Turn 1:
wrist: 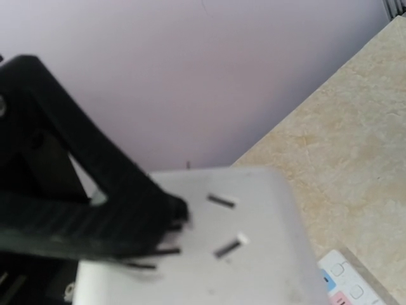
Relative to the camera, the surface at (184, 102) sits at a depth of 0.661 meters.
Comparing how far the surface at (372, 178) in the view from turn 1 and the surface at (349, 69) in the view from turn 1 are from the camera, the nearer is the surface at (372, 178) in the view from turn 1.
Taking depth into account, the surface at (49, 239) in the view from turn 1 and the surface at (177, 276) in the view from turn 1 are 0.032 meters apart.
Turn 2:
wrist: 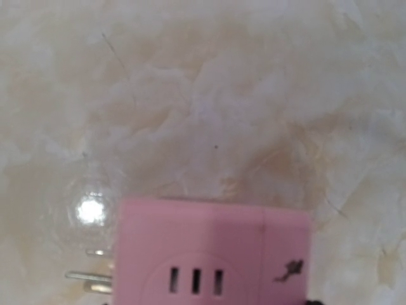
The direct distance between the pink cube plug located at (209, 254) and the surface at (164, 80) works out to 0.098 meters.
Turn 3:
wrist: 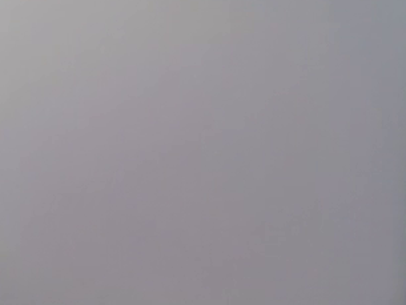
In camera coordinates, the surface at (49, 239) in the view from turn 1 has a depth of 0.068 meters.
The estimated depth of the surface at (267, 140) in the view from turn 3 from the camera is 0.771 meters.
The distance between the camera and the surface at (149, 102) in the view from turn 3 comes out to 0.706 meters.
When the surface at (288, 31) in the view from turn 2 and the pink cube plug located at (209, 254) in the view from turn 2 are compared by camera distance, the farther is the surface at (288, 31) in the view from turn 2.
